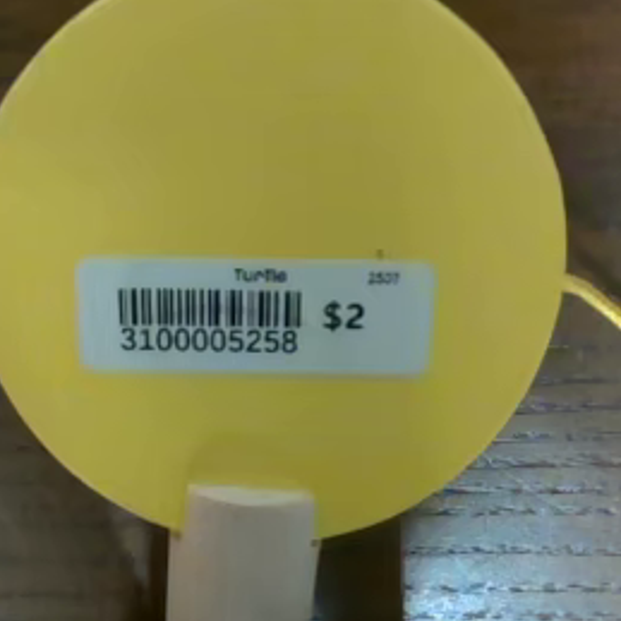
Tip to tip, the barcode label located at [207, 315] measures about 2.9 centimeters.
The distance from the camera to the barcode label located at [207, 315] is 6.4 centimeters.
